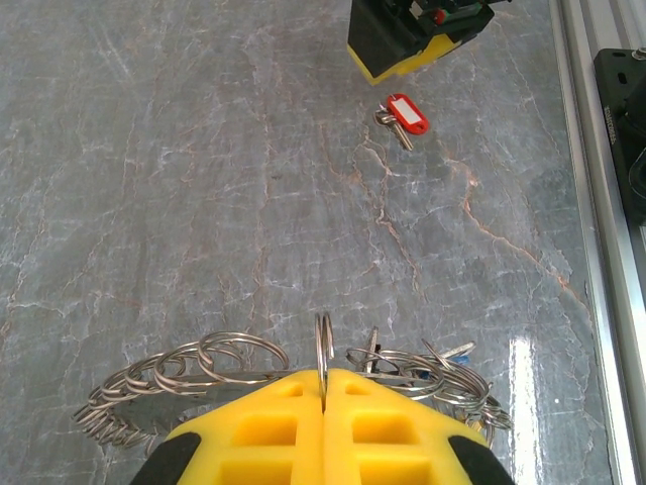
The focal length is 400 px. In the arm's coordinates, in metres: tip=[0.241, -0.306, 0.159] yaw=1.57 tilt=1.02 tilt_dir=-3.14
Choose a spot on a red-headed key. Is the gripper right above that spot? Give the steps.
Red-headed key: pixel (405, 110)
Spot straight below the gripper: (331, 451)
Error right in the picture ~ 0.069 m
Error up in the picture ~ 0.256 m
Picture right, in the arm's axes = (cos(yaw), sin(yaw)) = (cos(1.57), sin(1.57)) = (0.001, 1.000)
Picture up, in the arm's axes = (-sin(yaw), cos(yaw)) = (-1.000, 0.001)
Move = error right * picture right + error up * picture up = 0.069 * (0.001, 1.000) + 0.256 * (-1.000, 0.001) = (-0.256, 0.069) m
Goal = tip + move = (0.241, -0.306) + (-0.256, 0.069) = (-0.015, -0.237) m
Length of the move = sqrt((-0.256)**2 + 0.069**2) = 0.265 m
Lined up (within 0.02 m)? 0.265 >= 0.02, so no
